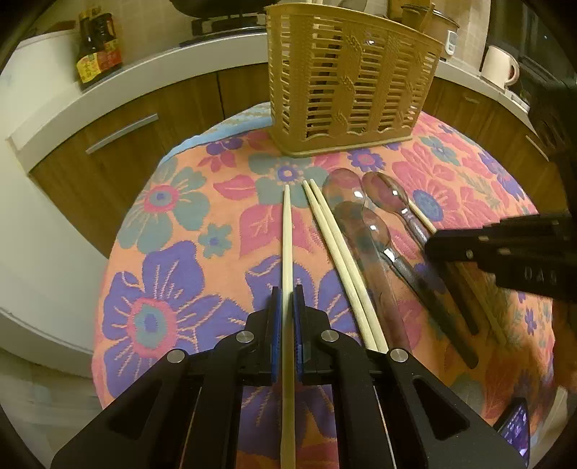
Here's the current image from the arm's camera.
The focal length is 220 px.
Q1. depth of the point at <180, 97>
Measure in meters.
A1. approx. 0.260 meters

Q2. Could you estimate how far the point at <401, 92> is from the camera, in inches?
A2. approx. 6.7 inches

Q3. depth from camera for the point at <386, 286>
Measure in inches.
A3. approx. 5.3 inches

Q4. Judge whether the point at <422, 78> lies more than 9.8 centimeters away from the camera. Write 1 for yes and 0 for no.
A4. 1

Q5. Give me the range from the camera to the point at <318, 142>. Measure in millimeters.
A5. approx. 199 millimeters

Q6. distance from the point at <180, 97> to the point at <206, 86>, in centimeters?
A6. approx. 4.4 centimeters

